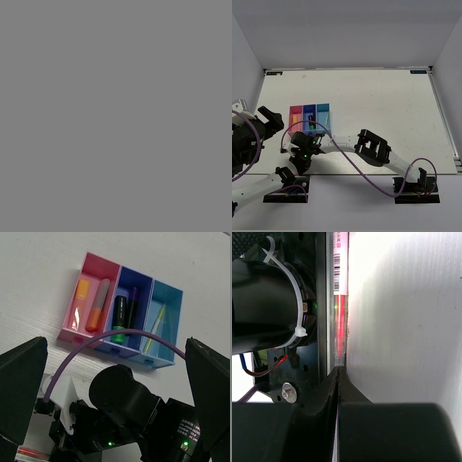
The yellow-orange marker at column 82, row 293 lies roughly 0.378 m from the fingertips.
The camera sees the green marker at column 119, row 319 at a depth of 0.524 m.
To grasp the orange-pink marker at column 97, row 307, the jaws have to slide left.
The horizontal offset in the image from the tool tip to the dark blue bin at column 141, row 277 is 0.039 m right.
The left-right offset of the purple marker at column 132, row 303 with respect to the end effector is 0.022 m right.
